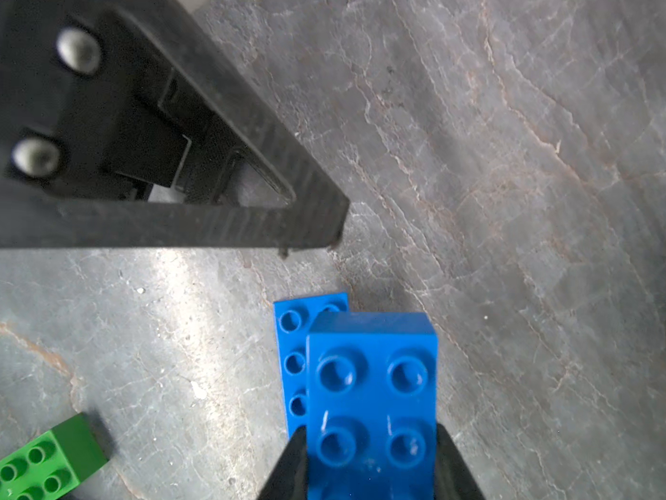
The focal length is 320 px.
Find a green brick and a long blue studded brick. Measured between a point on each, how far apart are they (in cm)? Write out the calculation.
Green brick: pixel (41, 472), depth ≈ 16.8 cm
Long blue studded brick: pixel (373, 355), depth ≈ 7.7 cm
Difference in the image plane ≈ 19.2 cm
Depth difference = 16.8 - 7.7 = 9.1 cm
Straight-line distance = sqrt(difference in the image plane^2 + depth difference^2) = sqrt(19.2^2 + 9.1^2) = 21.2 cm
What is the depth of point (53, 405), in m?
0.19
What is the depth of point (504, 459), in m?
0.19
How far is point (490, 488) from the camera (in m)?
0.19
